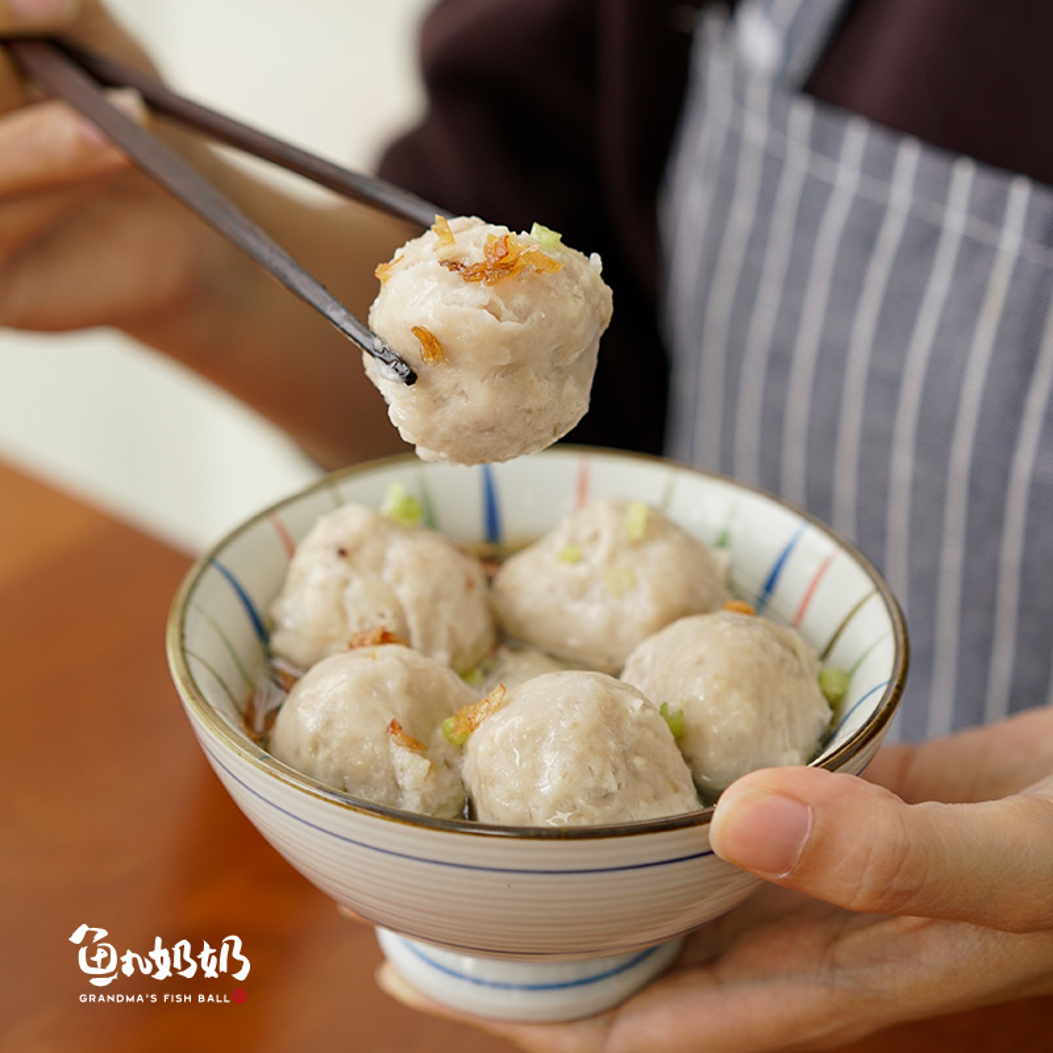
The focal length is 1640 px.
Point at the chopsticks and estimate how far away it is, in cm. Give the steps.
Pixel: (198, 191)
Edge pixels: (24, 37), (415, 373)
Span in the image = sqrt((415 - 24)^2 + (373 - 37)^2) = 516 px
True span: about 9.3 cm
Depth = focal length * true span / span in the image = 1640 * 9.3 / 516 = 29.6 cm
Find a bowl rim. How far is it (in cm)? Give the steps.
Pixel: (491, 828)
Edge pixels: (175, 675), (907, 660)
Span in the image = sqrt((907 - 175)^2 + (675 - 660)^2) = 732 px
True span: about 11.5 cm
Depth = focal length * true span / span in the image = 1640 * 11.5 / 732 = 25.8 cm
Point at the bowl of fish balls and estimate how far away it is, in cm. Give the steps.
Pixel: (525, 703)
Edge pixels: (194, 729), (904, 671)
Span in the image = sqrt((904 - 194)^2 + (729 - 671)^2) = 712 px
True span: about 12.5 cm
Depth = focal length * true span / span in the image = 1640 * 12.5 / 712 = 28.8 cm
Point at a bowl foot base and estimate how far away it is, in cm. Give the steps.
Pixel: (524, 979)
Edge pixels: (395, 969), (661, 972)
Span in the image = sqrt((661 - 395)^2 + (972 - 969)^2) = 266 px
True span: about 4.7 cm
Depth = focal length * true span / span in the image = 1640 * 4.7 / 266 = 29.0 cm
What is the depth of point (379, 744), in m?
0.271
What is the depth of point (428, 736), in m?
0.277
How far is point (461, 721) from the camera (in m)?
0.278
